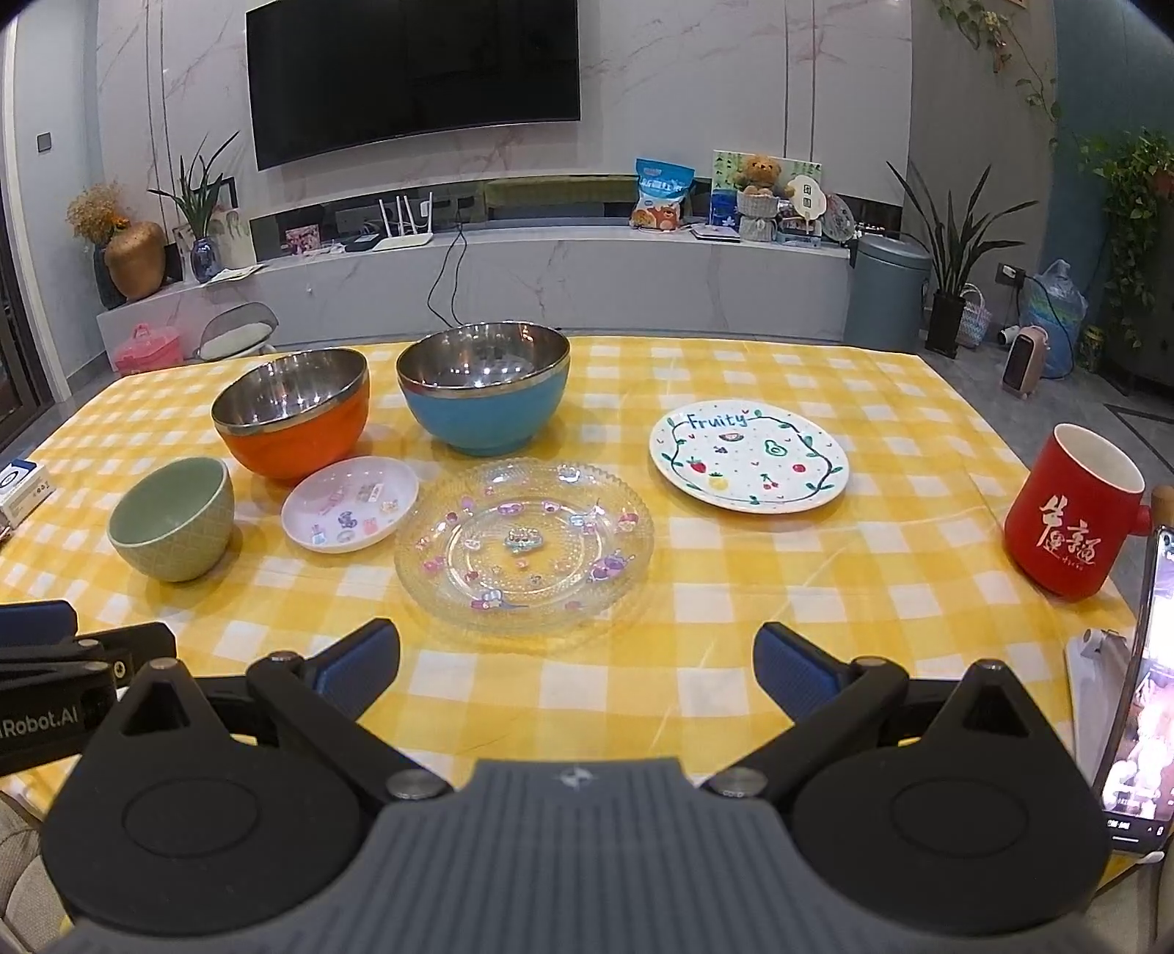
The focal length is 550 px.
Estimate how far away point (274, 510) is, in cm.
34.2
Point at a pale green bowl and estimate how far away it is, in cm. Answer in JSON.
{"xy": [161, 518], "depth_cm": 29.7}
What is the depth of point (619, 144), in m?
1.508
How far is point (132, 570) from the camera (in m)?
0.289
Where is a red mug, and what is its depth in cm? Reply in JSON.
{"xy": [1049, 514], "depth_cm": 23.8}
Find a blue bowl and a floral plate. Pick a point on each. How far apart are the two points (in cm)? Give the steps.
Blue bowl: pixel (483, 389), depth ~ 32.6 cm
Floral plate: pixel (523, 544), depth ~ 31.0 cm
Offset across the image ~ 9.6 cm
Depth offset = 32.6 - 31.0 = 1.6 cm
Straight-line distance = sqrt(offset across the image**2 + depth offset**2) = sqrt(9.6**2 + 1.6**2) = 9.7 cm
